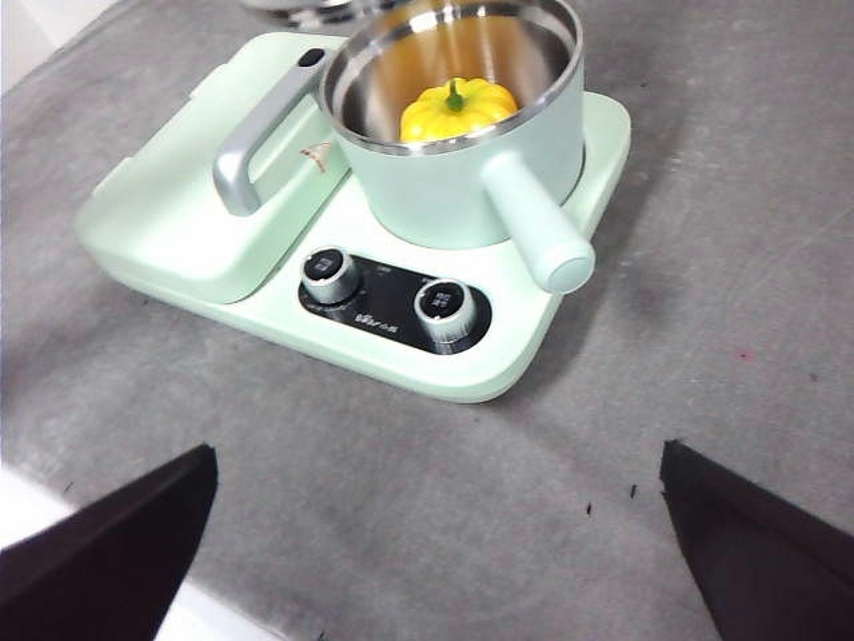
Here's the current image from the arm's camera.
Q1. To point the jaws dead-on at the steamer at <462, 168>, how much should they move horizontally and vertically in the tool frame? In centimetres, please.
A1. 1.3 centimetres to the right, then 3.0 centimetres up

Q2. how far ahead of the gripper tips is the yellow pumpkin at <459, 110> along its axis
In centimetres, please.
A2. 30.2 centimetres

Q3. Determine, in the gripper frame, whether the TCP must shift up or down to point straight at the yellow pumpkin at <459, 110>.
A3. up

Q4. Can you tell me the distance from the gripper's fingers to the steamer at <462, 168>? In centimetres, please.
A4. 23.4 centimetres

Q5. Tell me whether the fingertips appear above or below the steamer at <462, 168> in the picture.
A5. below

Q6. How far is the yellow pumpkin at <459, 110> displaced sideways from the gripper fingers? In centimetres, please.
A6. 1.4 centimetres to the right

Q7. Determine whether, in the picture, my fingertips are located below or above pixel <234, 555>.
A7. above

